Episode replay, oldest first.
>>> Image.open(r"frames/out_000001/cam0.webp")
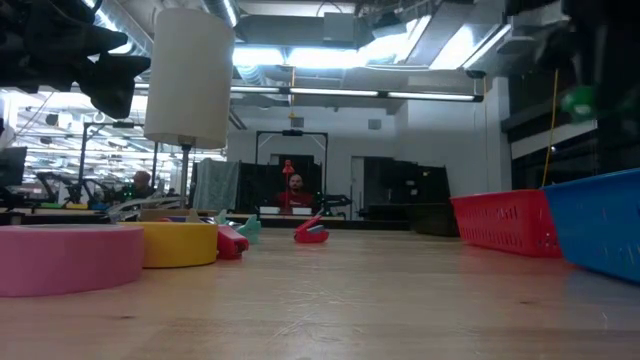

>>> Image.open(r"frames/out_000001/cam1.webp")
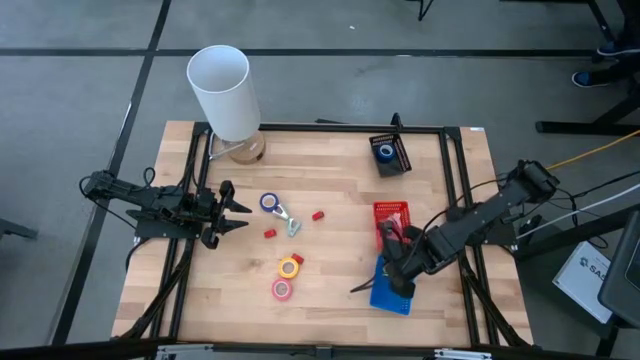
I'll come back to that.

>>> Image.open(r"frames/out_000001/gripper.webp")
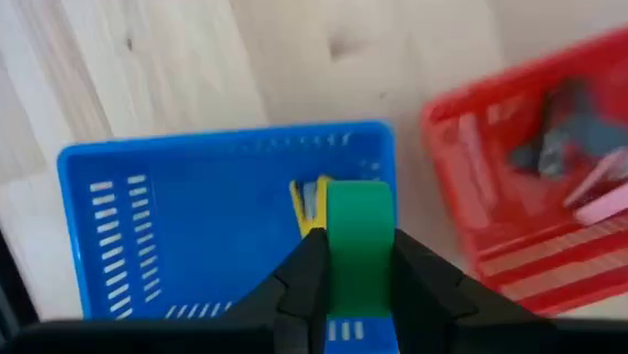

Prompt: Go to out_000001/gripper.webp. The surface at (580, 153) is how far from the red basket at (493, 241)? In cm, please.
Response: 6.8

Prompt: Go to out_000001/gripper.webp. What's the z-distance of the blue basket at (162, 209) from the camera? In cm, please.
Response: 22.2

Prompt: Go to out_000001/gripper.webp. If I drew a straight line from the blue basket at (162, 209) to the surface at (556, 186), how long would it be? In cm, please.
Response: 23.7

